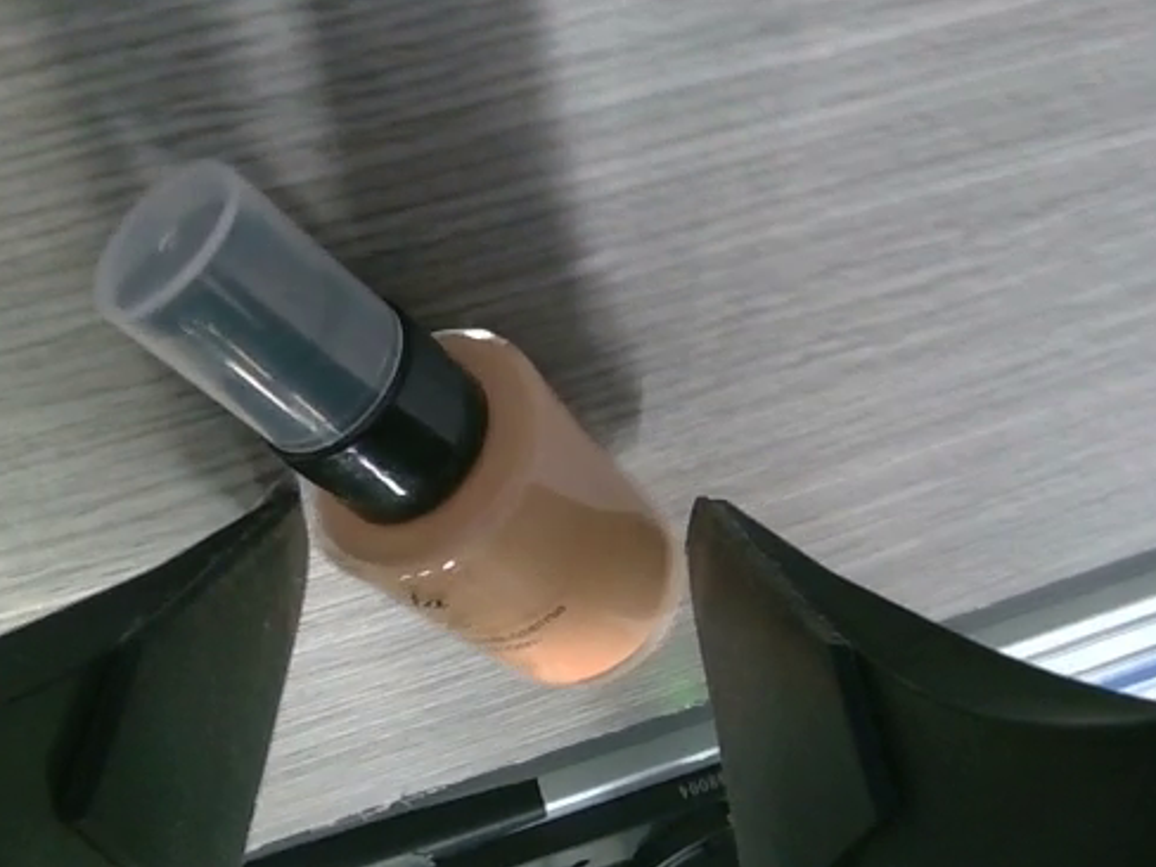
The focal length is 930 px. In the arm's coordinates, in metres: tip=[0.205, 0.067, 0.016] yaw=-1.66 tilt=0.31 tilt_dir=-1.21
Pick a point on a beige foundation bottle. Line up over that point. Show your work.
Beige foundation bottle: pixel (489, 534)
Spot straight below the gripper: (485, 515)
Gap right in the image ≈ -0.005 m
Gap up in the image ≈ 0.021 m (as if seen from straight overhead; perspective puts the point's pixel below the landing spot)
Image right, in the arm's axes = (cos(yaw), sin(yaw)) = (cos(-1.66), sin(-1.66)) = (-0.089, -0.996)
Image up, in the arm's axes = (-sin(yaw), cos(yaw)) = (0.996, -0.089)
Move = gap right · image right + gap up · image up = -0.005 · (-0.089, -0.996) + 0.021 · (0.996, -0.089) = (0.021, 0.003) m
Target = tip + move = (0.205, 0.067) + (0.021, 0.003) = (0.226, 0.070) m
Distance to move = √(0.021² + 0.003²) = 0.021 m
Lined up to begin with (within 0.02 m)? 0.021 ≥ 0.02, so no
